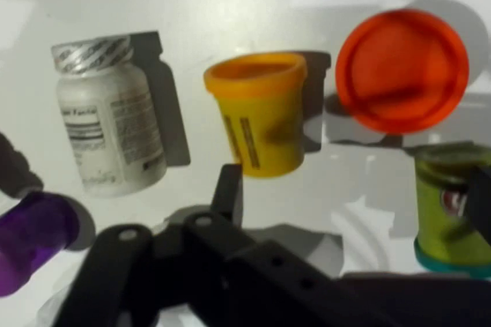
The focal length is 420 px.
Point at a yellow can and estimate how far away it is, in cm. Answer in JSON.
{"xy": [253, 82], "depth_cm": 18.6}
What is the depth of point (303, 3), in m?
0.217
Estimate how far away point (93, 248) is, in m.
0.103
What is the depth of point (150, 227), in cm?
28.3
